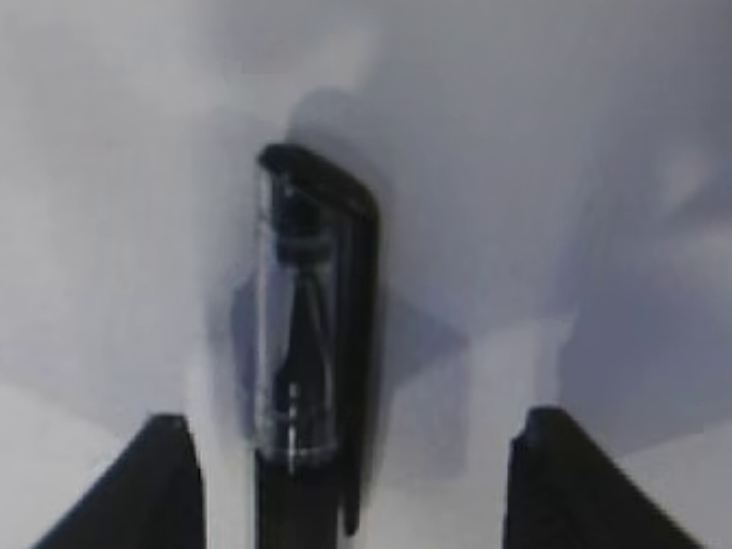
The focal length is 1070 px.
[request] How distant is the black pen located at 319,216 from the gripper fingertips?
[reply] 2.7 cm.
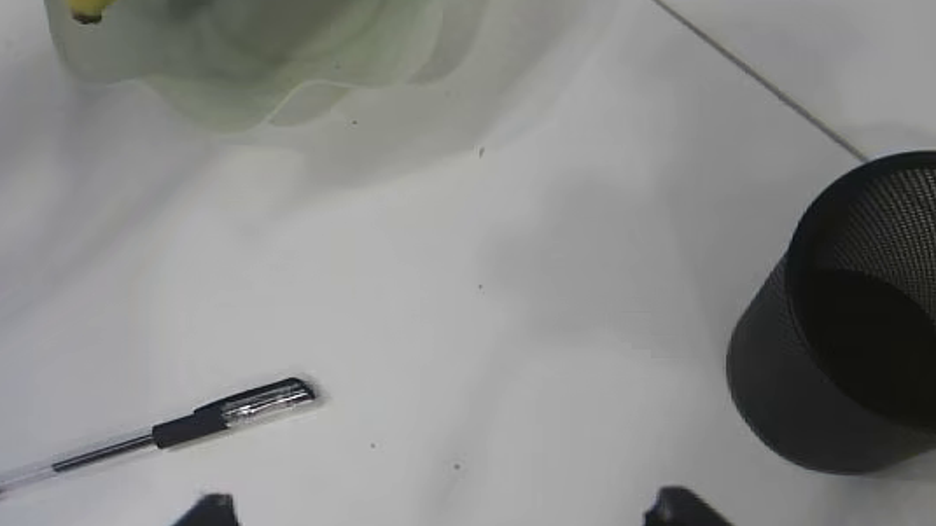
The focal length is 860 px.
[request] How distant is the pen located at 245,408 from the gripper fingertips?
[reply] 25.3 cm.
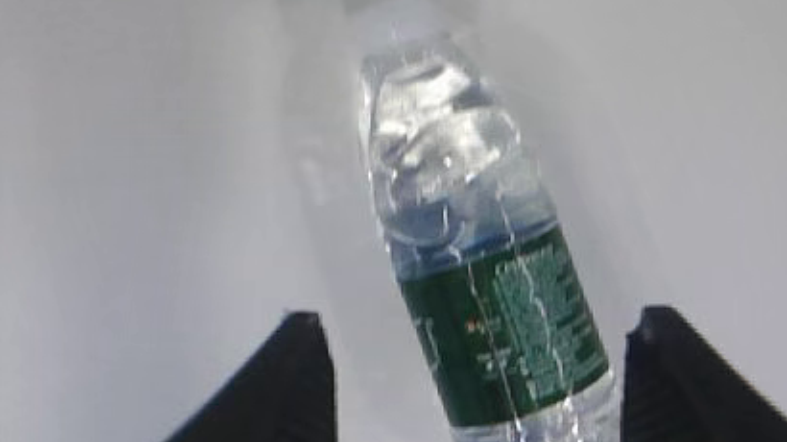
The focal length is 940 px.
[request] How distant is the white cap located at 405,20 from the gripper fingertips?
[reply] 21.9 cm.
